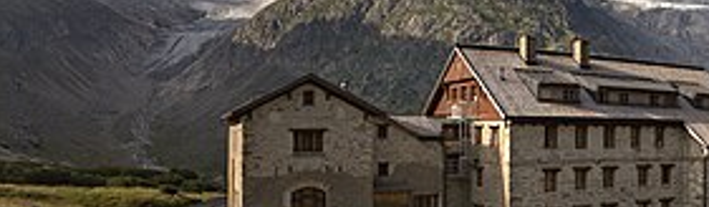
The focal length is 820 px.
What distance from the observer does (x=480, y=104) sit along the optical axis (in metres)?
53.7

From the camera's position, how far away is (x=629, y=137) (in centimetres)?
5382

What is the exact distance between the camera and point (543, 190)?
5073cm

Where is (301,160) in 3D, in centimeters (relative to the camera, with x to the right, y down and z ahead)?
(-301, 342, 5027)

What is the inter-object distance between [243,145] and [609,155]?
23.6 meters

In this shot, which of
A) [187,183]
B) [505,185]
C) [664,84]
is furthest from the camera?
[187,183]

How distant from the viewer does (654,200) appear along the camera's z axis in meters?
55.1

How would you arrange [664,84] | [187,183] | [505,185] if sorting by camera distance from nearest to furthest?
1. [505,185]
2. [664,84]
3. [187,183]

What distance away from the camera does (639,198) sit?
5432cm

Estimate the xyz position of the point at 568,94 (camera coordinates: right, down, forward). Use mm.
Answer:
(14459, -579, 53636)

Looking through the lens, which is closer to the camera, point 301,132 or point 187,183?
point 301,132

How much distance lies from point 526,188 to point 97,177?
144 feet

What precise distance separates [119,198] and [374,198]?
16.6 m

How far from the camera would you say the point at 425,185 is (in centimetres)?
5360

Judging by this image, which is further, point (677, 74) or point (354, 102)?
point (677, 74)

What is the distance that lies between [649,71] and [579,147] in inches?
566

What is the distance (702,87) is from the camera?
207 ft

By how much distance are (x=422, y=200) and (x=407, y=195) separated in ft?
4.39

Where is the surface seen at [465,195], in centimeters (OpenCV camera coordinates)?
(756, 623, 5477)

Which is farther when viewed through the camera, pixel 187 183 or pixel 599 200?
pixel 187 183

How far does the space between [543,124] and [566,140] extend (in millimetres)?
2174

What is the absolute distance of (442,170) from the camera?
2130 inches

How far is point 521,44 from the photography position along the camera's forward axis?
186ft
